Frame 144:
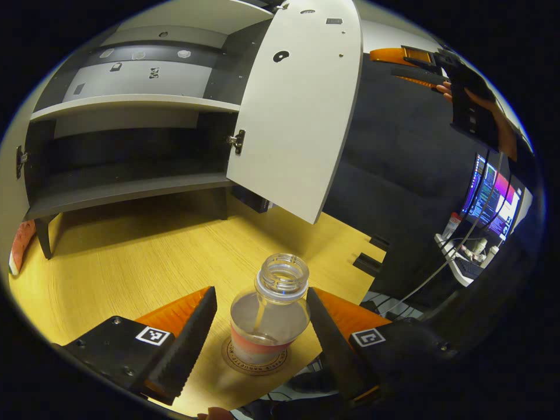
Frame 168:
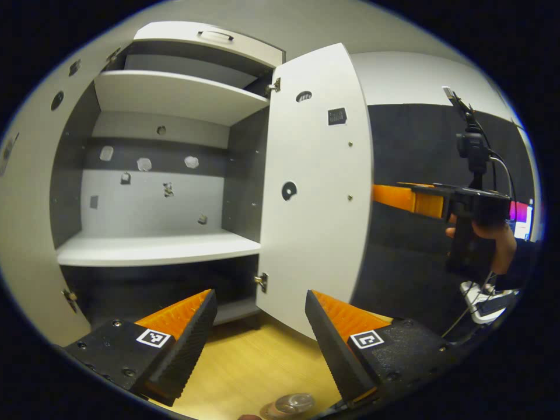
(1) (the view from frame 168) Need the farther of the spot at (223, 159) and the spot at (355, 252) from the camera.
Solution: spot at (223, 159)
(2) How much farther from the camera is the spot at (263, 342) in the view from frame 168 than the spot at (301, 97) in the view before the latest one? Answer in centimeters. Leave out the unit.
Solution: 12.7
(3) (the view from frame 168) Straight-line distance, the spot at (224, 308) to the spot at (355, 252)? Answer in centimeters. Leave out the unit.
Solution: 32.9
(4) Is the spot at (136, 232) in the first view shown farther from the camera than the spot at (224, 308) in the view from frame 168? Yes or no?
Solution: No.
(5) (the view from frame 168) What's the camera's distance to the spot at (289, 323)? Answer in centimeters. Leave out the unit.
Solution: 31.9
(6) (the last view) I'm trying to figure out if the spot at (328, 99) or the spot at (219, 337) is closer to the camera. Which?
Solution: spot at (328, 99)
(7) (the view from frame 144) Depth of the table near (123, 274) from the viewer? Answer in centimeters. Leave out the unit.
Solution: 21.0
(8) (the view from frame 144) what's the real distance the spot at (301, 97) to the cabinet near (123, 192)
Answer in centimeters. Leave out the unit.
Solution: 33.7
